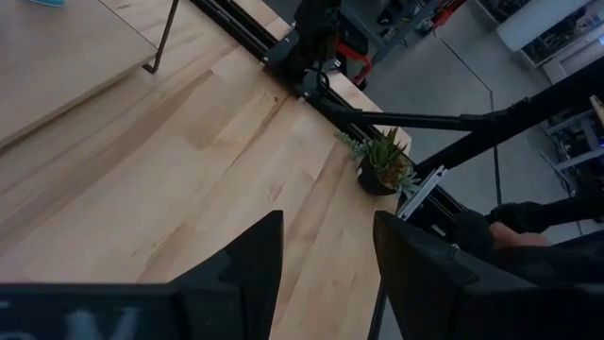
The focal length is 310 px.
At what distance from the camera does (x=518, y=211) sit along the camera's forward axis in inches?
28.83

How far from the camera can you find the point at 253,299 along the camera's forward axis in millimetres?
65

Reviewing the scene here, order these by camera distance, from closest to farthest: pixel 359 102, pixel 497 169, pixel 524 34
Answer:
pixel 359 102 < pixel 497 169 < pixel 524 34

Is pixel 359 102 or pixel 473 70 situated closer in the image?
pixel 359 102

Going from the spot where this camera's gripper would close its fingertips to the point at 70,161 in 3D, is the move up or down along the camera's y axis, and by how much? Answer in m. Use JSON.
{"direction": "up", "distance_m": 0.033}

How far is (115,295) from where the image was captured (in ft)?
0.11

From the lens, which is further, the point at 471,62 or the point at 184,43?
the point at 471,62

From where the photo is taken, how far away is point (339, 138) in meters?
0.67

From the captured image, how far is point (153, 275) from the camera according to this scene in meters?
0.36

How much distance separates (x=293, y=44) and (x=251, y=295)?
673mm

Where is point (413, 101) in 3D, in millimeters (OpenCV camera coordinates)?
(1088, -710, 3021)

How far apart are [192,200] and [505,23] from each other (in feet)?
20.73

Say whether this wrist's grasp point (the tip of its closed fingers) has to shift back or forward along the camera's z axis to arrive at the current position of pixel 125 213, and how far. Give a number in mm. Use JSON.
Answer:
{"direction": "forward", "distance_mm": 263}

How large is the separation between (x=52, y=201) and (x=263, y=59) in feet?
1.42

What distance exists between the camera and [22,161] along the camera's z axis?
338mm

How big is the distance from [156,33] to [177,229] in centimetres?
34.9

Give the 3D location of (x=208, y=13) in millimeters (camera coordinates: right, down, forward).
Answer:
(-195, -324, 618)

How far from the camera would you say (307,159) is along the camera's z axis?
0.59 meters

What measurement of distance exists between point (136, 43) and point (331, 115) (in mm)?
387

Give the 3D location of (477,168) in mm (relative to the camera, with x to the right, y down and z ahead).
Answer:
(1839, -49, 3229)

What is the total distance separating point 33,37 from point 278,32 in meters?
0.47

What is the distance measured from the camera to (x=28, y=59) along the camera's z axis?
34.6 cm

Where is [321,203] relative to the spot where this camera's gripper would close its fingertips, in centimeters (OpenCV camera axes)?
(2.1, 3.6, 44.9)

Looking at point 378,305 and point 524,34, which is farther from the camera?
point 524,34

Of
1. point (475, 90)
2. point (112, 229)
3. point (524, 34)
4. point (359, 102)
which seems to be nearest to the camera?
point (112, 229)

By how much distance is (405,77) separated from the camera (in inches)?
124.68

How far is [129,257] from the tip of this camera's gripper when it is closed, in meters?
0.34
